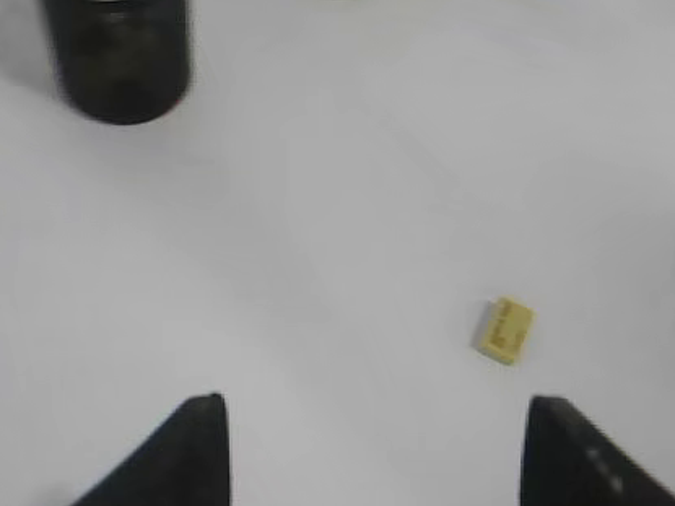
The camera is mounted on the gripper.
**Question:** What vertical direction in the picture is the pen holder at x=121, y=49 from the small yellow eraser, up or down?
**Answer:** Up

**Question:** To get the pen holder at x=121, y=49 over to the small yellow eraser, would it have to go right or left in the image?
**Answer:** Right

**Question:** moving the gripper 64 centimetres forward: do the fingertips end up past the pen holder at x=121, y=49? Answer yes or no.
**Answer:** Yes

